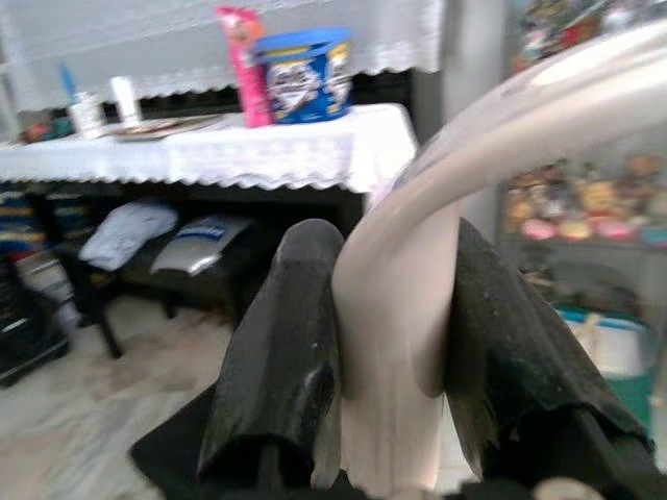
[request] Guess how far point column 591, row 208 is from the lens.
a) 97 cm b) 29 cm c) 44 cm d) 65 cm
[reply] a)
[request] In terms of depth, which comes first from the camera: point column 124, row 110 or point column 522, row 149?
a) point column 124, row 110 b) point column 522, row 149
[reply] b)
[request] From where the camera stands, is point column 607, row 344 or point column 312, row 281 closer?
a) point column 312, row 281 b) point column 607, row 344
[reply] a)
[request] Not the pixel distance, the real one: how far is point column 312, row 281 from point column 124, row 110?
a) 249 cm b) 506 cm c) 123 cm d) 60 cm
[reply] c)
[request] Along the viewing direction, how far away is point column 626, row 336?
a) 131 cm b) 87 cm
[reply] b)
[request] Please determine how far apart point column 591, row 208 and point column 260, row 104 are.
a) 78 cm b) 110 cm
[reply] a)
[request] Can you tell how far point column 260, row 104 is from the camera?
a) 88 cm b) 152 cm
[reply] a)
